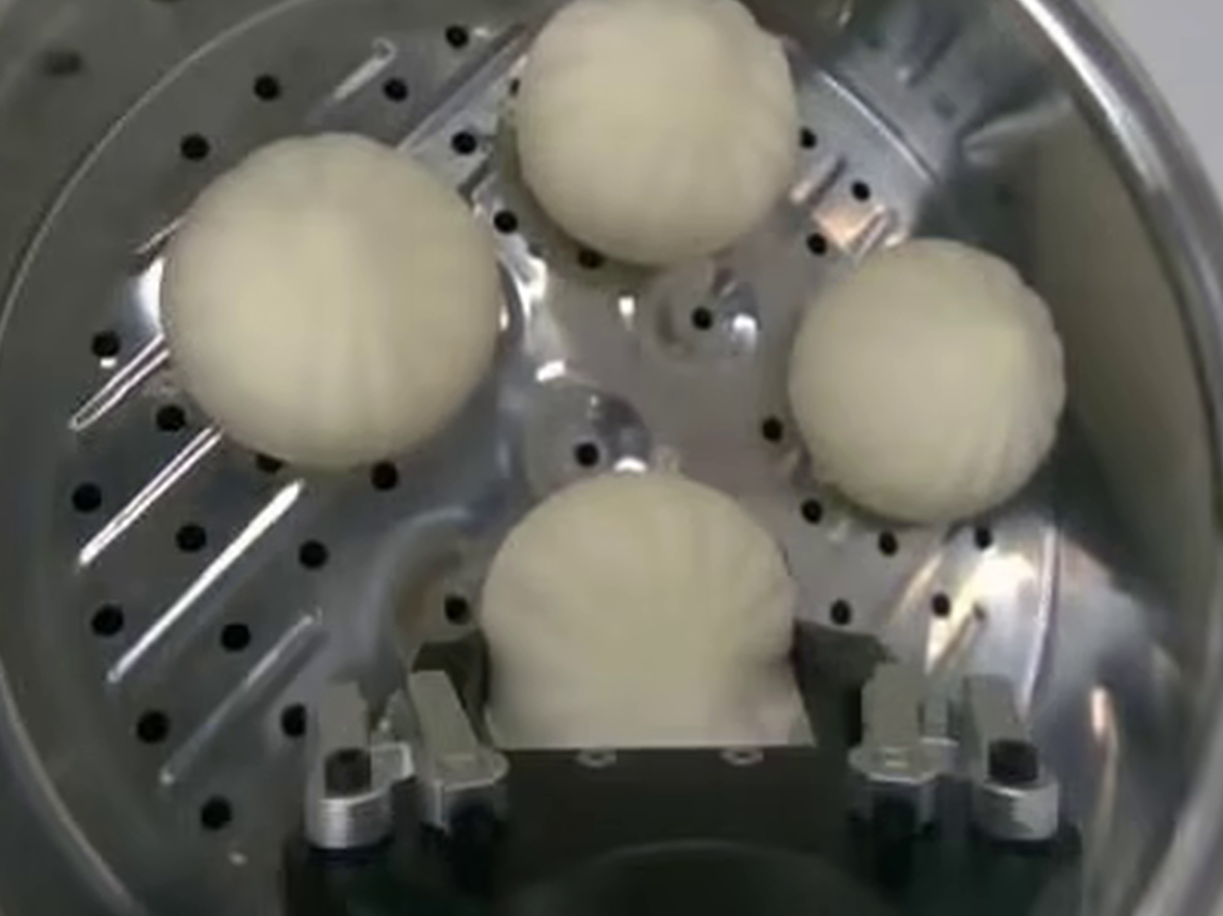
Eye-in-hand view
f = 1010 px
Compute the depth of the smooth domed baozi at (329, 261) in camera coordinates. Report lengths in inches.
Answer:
7.9 in
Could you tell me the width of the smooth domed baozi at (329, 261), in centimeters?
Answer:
7.0 cm
